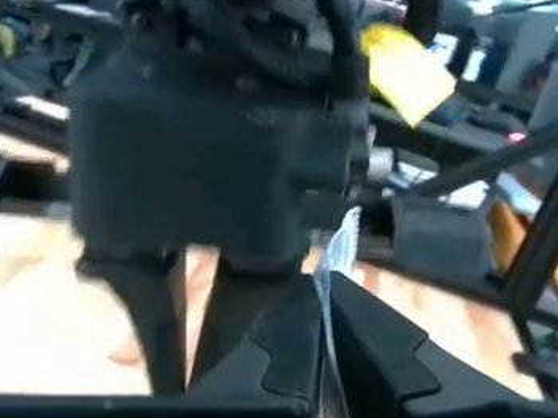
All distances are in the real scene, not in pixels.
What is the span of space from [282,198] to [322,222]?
0.01 m

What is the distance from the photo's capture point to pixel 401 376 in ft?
0.21

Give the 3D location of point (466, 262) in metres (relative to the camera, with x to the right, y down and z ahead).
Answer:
(0.057, 0.016, 0.158)

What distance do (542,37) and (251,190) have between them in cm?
354.8

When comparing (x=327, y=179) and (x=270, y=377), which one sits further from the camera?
(x=327, y=179)

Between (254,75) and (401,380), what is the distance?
6.9 cm

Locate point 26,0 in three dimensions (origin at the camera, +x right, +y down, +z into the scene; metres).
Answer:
(-1.094, -0.900, 2.158)

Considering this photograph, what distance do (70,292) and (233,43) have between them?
351 mm

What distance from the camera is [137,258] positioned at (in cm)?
15.1

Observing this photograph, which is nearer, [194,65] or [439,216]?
[194,65]

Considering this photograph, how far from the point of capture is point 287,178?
0.10 meters

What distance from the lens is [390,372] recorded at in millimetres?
64

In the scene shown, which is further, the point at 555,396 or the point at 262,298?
the point at 555,396

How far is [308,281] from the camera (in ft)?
0.33

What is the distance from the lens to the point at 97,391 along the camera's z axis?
0.32 metres

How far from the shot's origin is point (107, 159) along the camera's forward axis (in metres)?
0.10

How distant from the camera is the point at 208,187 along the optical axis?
101 mm

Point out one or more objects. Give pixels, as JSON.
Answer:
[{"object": "clear wrapper", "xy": [335, 241]}]
